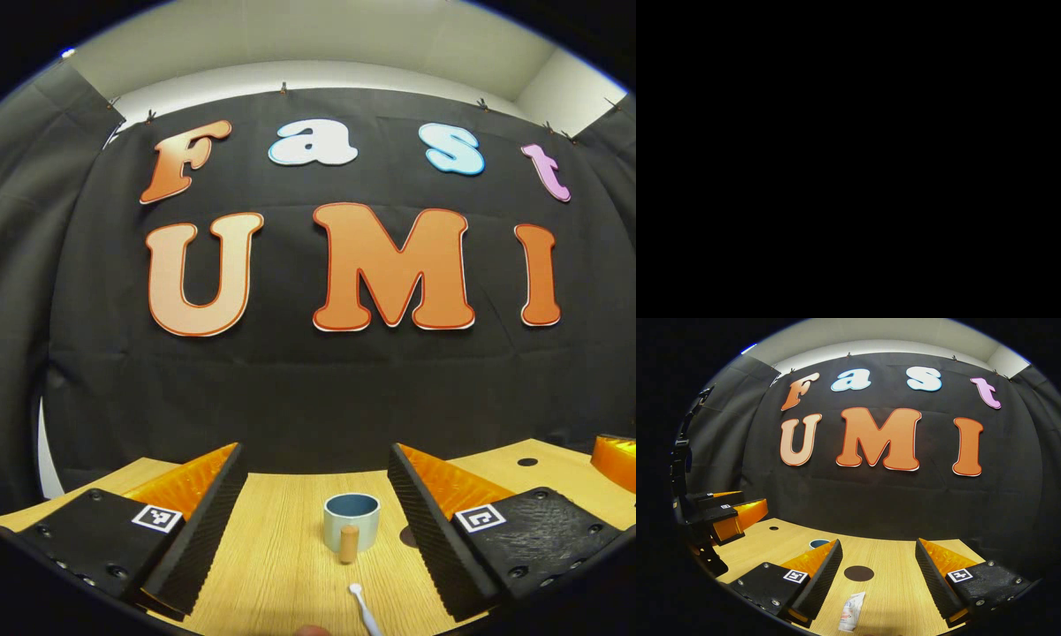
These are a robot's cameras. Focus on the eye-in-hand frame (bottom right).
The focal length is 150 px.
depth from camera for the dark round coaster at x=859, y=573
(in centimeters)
33.7 cm
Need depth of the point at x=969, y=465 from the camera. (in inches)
16.7 in
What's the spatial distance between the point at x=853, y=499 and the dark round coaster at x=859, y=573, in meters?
0.356 m
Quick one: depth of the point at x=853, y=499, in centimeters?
61.7 cm
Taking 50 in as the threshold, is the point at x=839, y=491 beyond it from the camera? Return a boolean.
false
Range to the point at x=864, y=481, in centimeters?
59.2 cm
